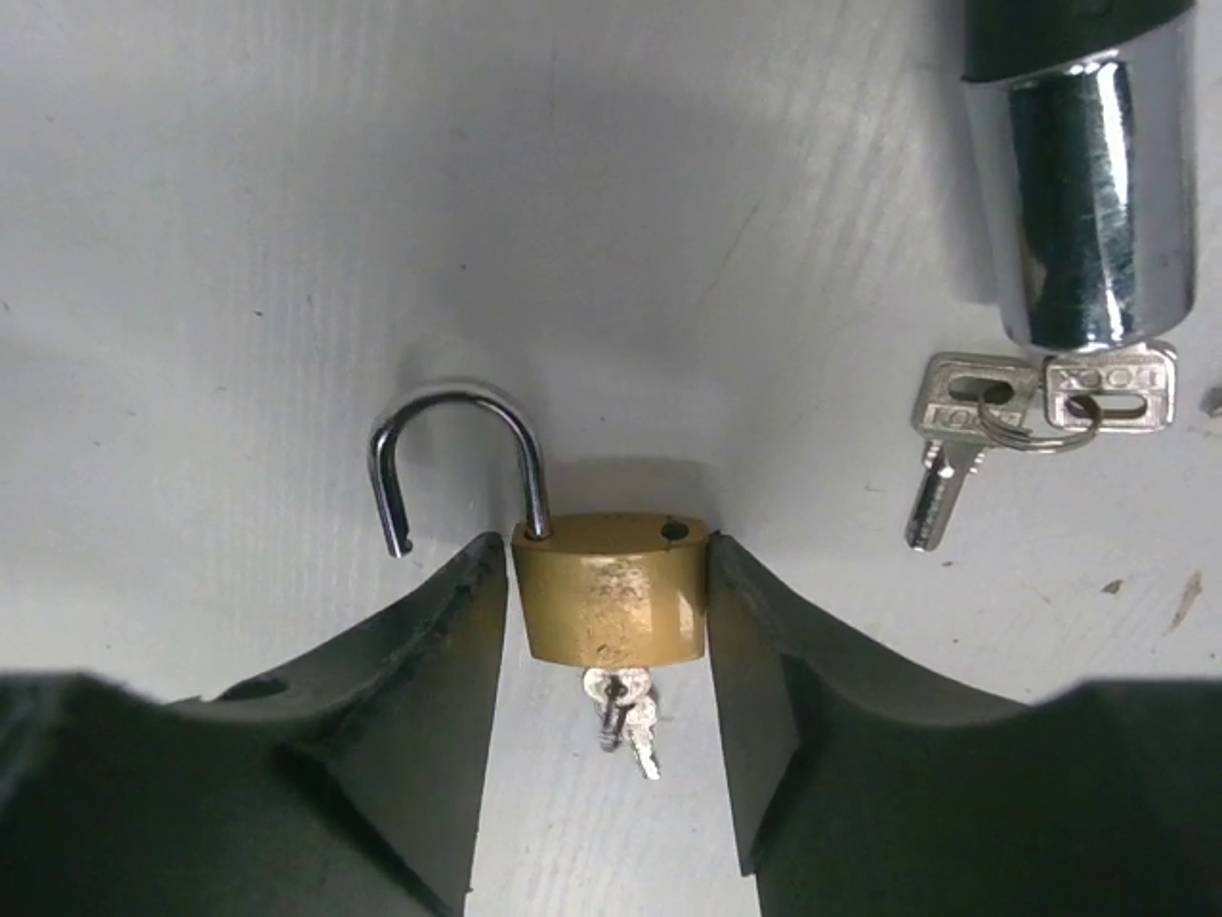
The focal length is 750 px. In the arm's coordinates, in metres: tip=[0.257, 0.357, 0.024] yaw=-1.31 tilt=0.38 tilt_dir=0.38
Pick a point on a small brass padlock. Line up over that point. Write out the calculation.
Small brass padlock: at (608, 581)
Going straight down, the gripper lands at: (606, 551)
Gap right in the picture ≈ 0.001 m
Gap up in the picture ≈ 0.002 m
Picture right, in the arm's axes = (cos(yaw), sin(yaw)) = (cos(-1.31), sin(-1.31)) = (0.258, -0.966)
Picture up, in the arm's axes = (-sin(yaw), cos(yaw)) = (0.966, 0.258)
Move = gap right × picture right + gap up × picture up = 0.001 × (0.258, -0.966) + 0.002 × (0.966, 0.258) = (0.002, 0.000) m
Target = tip + move = (0.257, 0.357) + (0.002, 0.000) = (0.259, 0.357) m
Length of the move = √(0.002² + 0.000²) = 0.002 m
Lined up before the move (within 0.02 m)? 0.002 < 0.02, so yes
